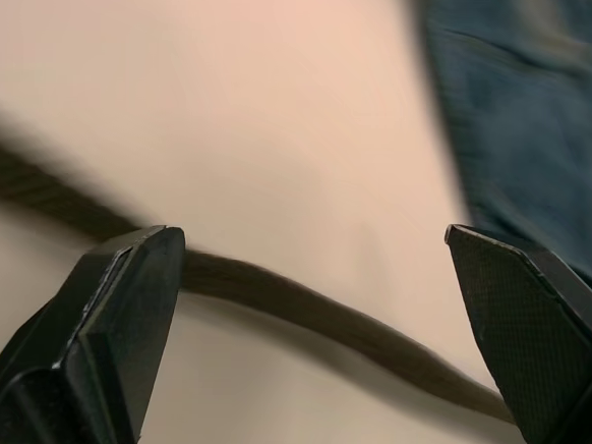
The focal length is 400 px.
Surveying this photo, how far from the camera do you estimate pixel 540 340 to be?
0.217ft

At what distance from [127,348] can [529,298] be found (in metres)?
0.068

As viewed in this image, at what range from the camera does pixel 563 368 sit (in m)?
0.062

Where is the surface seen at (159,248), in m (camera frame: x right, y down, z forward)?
(-0.028, 0.006, 0.082)

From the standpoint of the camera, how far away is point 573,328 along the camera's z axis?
59mm

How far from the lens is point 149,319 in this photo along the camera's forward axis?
75 mm

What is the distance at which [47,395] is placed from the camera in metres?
0.054

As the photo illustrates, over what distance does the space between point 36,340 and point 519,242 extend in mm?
82

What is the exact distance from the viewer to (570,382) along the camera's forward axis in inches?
2.36

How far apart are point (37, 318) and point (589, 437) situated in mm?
84

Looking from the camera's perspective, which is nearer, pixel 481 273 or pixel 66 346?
pixel 66 346

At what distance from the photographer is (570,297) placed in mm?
62

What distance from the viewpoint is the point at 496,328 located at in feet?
0.256

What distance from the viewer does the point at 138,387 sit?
70 mm

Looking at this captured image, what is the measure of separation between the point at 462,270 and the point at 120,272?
2.88 inches

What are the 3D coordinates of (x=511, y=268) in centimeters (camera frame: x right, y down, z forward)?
(3.9, 0.8, 7.2)

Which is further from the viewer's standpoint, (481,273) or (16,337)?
(481,273)

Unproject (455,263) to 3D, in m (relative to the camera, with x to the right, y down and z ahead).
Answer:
(0.039, 0.010, 0.097)
